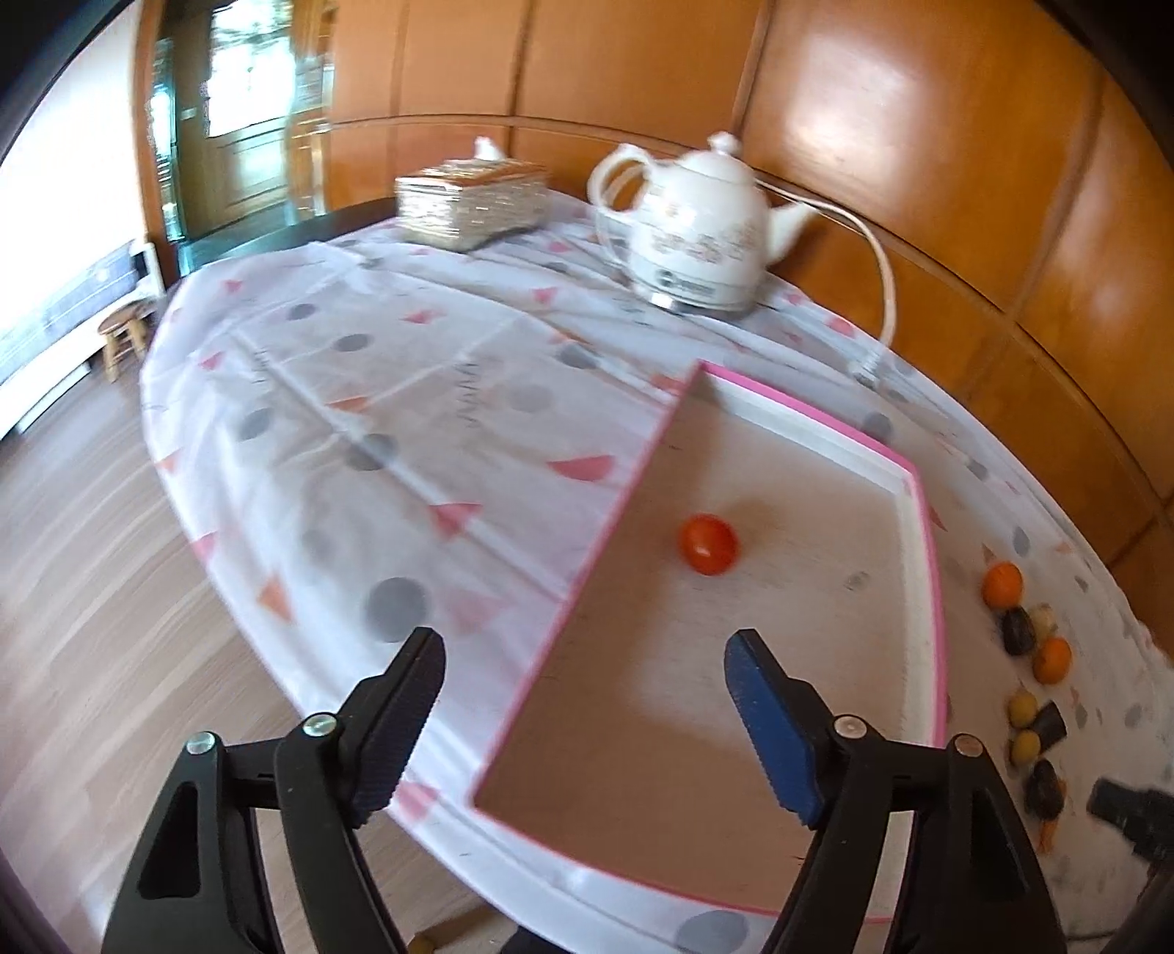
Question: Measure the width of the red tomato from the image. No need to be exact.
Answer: 32mm

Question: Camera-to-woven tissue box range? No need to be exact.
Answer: 414mm

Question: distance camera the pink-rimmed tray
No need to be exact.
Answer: 216mm

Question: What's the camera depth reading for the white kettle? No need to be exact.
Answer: 354mm

